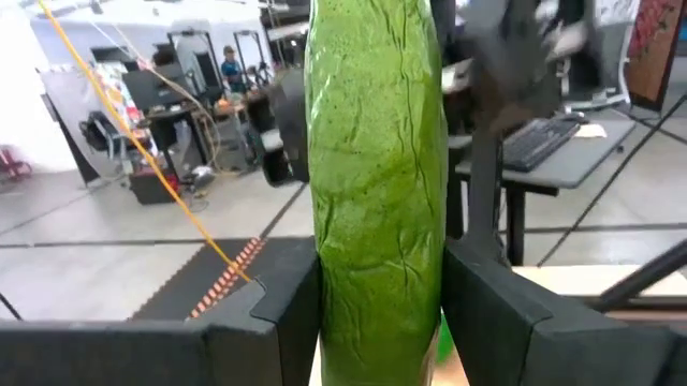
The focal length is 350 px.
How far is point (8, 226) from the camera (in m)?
3.72
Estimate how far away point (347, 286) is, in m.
0.09
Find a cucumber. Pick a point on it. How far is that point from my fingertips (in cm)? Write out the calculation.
Where the fingertips would meet: pixel (378, 256), depth ~ 11.0 cm
Cucumber: pixel (373, 60), depth ~ 7.8 cm
Ahead = object depth - fingertip depth = 7.8 - 11.0 = -3.2 cm
Right of the fingertips ~ -0.4 cm
Down from the fingertips ~ -5.0 cm
Straight-line distance = sqrt(ahead**2 + right**2 + down**2) = sqrt((-3.2)**2 + (-0.4)**2 + (-5.0)**2) = 5.9 cm
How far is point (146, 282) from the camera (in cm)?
245.6
